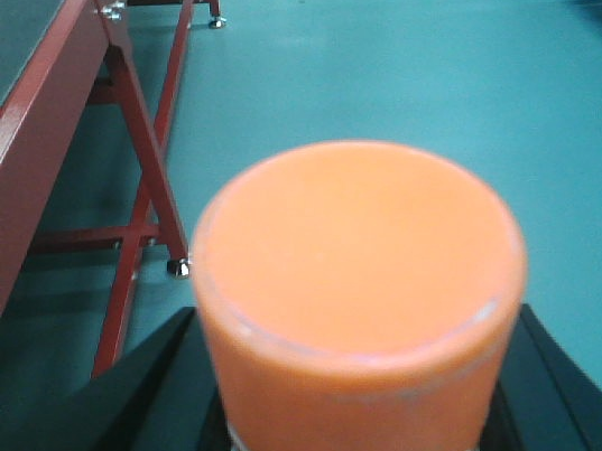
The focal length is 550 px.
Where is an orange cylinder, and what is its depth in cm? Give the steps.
Position in the image: (360, 266)
Opposite edges: (198, 308), (518, 308)
Size in pixels = 518 − 198 = 320 px
Physical size ≈ 4.4 cm
Distance from the camera = focal length × physical size / size in pixels = 550 × 4.4 / 320 = 7.6 cm
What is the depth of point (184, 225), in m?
1.53
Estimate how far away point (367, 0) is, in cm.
247.4
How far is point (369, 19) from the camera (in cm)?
235.7
